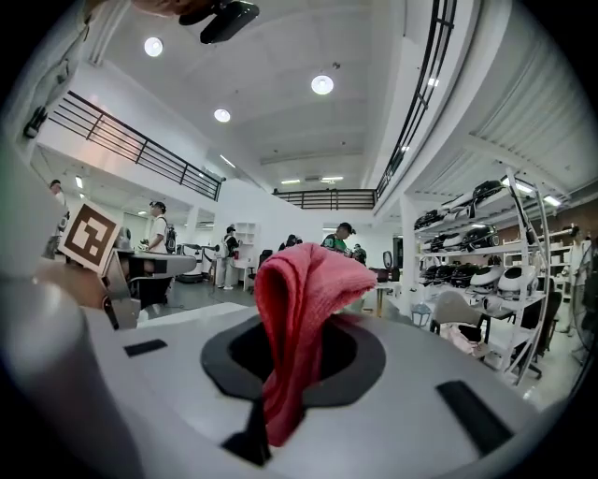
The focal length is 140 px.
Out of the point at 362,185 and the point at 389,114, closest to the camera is the point at 389,114.
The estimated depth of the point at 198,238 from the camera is 6.2 m.
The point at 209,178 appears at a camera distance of 4.6 m.
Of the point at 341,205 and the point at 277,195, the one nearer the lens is the point at 341,205.
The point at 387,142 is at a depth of 3.8 m.
